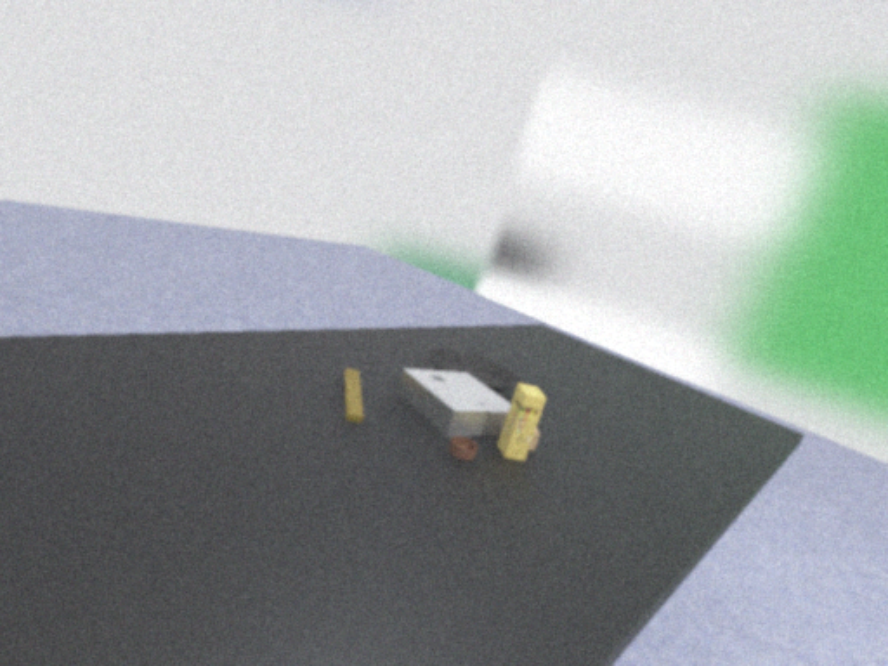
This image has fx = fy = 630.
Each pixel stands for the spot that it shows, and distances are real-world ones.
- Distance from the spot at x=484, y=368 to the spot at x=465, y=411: 13.7 inches
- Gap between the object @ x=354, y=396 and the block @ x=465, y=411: 2.4 inches
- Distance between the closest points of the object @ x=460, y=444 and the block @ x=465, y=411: 1.2 inches
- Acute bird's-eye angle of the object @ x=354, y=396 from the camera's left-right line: 80 degrees
